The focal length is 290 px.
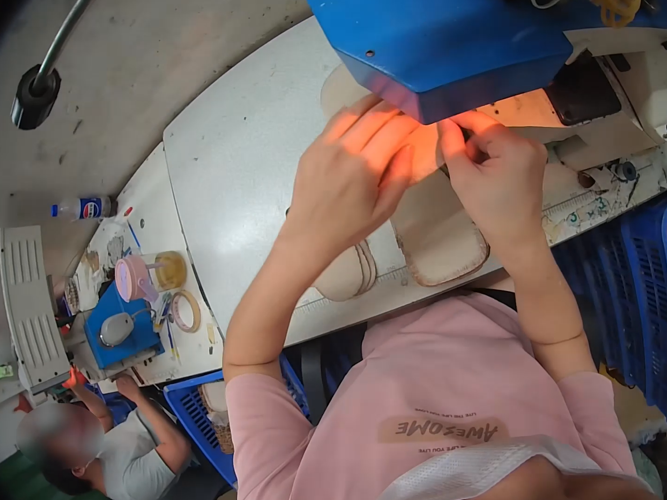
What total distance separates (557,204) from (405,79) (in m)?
0.356

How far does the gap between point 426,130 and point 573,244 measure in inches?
30.70

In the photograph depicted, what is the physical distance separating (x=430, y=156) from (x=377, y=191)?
53mm

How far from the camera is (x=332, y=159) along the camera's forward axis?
185 mm

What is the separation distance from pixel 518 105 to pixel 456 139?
2.81 inches

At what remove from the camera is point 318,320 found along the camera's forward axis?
450mm

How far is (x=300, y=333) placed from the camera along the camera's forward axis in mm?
465

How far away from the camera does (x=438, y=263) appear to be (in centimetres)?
28.8

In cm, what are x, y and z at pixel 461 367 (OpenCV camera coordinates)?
(13.5, 12.8, 26.8)

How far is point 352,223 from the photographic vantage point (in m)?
0.201

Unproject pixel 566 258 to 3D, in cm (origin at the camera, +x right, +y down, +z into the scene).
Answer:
(78.6, 2.2, 74.2)

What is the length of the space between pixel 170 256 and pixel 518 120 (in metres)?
0.629

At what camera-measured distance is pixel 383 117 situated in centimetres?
18.1

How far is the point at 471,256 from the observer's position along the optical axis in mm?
276

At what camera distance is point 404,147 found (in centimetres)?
19.8

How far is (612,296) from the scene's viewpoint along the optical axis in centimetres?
47.2

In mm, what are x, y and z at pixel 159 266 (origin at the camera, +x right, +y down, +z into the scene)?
(-385, 31, 544)

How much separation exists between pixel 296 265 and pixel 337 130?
0.106 meters
